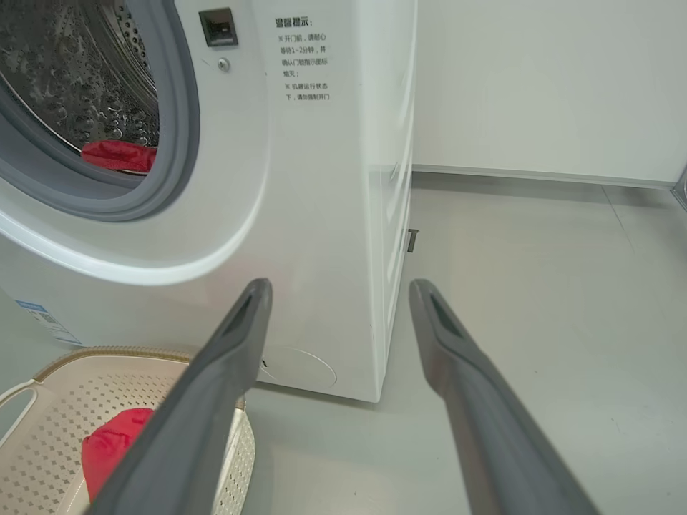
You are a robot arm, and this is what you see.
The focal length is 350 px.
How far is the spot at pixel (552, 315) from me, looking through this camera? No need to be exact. About 23 in from the camera.
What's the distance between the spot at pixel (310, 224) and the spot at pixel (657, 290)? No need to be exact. The distance is about 26 in.
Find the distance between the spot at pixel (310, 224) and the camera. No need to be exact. 11 in.
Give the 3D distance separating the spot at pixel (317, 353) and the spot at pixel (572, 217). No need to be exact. About 26 in apart.
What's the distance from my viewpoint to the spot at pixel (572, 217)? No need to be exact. 30 in from the camera.
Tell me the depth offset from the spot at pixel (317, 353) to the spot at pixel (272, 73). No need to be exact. About -8 in.
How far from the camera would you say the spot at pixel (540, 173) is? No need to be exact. Looks like 31 in.
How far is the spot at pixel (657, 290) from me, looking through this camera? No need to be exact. That's 24 in.
